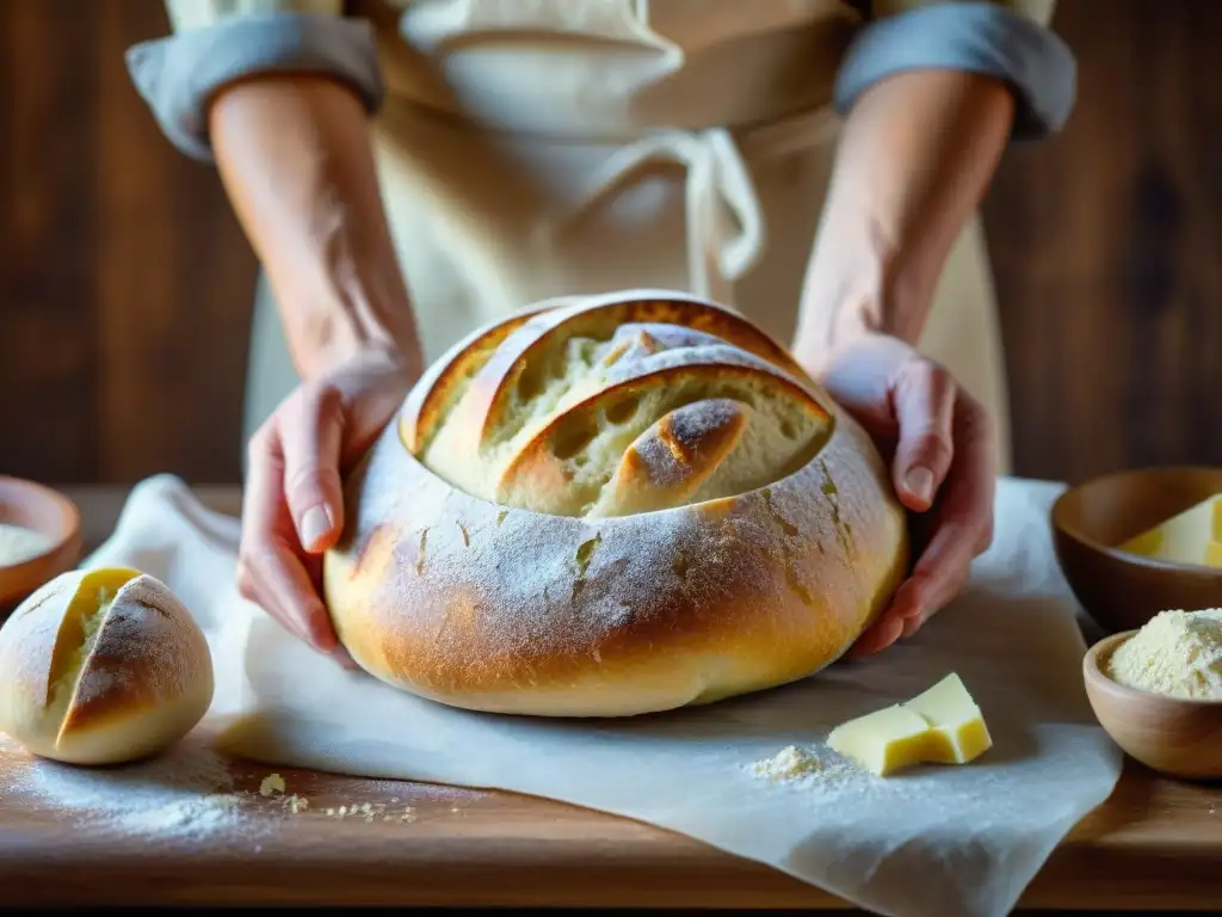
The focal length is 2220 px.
The real-world distance between pixel (464, 4) and the butter cube near (917, 731) is approximately 0.593 m.
Given pixel (308, 471) and pixel (464, 4), the farther one from the lens is pixel (464, 4).
The butter cube near (917, 731) has a depth from the camera of 1.013 m.
